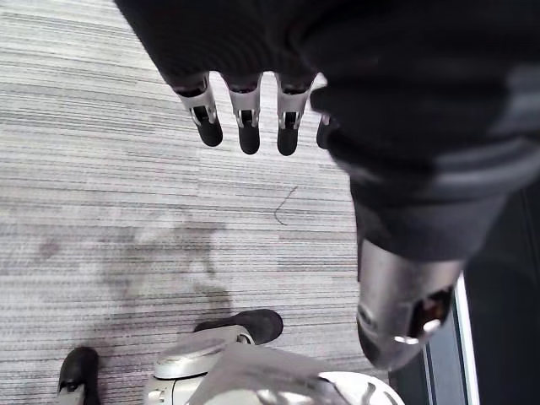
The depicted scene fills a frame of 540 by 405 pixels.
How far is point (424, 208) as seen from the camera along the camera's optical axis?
0.062m

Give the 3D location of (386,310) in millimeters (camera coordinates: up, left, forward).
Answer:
(-33, -36, 85)

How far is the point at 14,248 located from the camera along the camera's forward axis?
1.562 ft

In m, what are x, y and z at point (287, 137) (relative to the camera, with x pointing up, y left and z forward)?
(0.051, -0.007, 0.181)

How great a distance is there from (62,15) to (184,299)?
739 mm

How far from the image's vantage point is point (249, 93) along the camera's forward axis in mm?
138

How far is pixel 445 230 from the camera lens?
0.064 m

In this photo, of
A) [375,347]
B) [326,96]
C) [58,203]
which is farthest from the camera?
[58,203]

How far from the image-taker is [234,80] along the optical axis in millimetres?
119

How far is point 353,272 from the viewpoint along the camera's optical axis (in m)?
0.617

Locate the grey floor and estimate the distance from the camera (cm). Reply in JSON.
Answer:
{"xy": [101, 169], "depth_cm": 54.4}

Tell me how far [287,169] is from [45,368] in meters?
0.614

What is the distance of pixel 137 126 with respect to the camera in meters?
0.584

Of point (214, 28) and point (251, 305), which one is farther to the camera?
point (251, 305)

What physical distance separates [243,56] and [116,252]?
55.2cm

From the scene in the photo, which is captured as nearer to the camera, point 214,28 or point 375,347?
point 214,28

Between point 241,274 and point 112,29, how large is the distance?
0.677m

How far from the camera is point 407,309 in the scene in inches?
3.21
